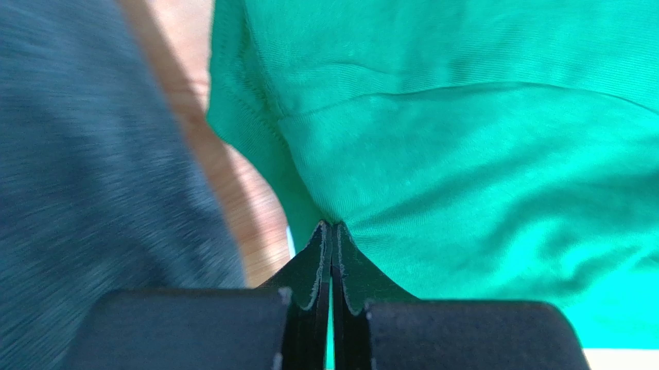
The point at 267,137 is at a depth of 15.8 centimeters.
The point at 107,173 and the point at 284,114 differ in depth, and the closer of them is the point at 107,173.
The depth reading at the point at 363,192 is 15.9 centimeters.
